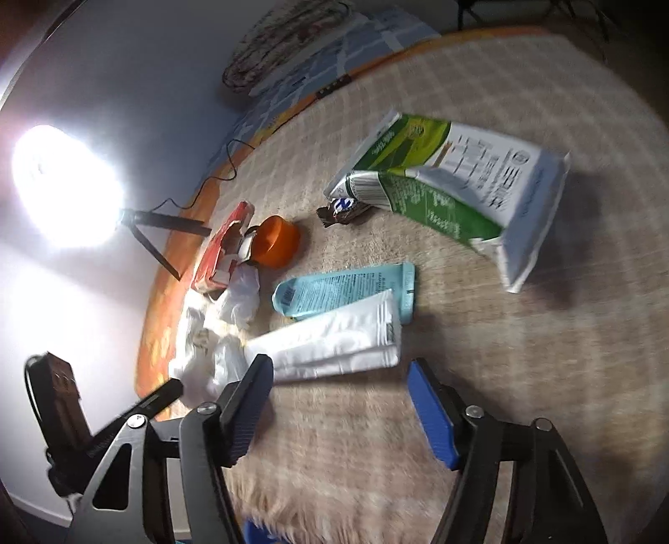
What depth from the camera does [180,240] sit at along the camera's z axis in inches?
23.69

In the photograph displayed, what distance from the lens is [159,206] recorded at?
73.9cm

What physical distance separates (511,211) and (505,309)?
4.9cm

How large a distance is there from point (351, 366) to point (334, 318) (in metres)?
0.03

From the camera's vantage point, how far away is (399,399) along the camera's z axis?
0.420ft

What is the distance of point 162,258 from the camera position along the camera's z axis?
0.43 meters

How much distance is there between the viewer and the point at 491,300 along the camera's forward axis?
0.382 feet

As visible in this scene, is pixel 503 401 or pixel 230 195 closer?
pixel 503 401

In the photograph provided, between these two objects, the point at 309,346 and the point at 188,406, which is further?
the point at 188,406

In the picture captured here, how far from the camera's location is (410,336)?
13.8cm

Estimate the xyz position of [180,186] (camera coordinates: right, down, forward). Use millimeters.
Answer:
(-632, -421, 841)

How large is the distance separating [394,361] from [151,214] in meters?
0.47

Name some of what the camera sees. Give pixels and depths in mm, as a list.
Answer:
- white pouch (330, 345): 144 mm
- blue tube (347, 288): 166 mm

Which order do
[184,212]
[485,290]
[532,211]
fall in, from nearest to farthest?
[532,211], [485,290], [184,212]

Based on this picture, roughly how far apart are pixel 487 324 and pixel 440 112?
193 mm

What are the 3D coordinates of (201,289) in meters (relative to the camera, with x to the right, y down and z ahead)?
(-0.157, -0.002, 0.271)

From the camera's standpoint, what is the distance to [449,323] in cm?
12.7

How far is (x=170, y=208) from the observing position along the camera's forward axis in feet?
2.64
